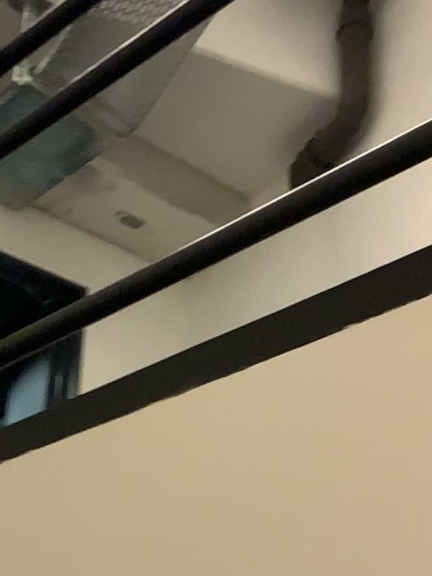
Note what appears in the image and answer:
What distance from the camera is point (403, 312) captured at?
0.99 metres

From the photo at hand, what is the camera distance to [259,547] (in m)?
0.99

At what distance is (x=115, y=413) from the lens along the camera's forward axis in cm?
122

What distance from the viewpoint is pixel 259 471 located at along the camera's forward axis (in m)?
1.03

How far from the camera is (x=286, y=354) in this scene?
1.08m
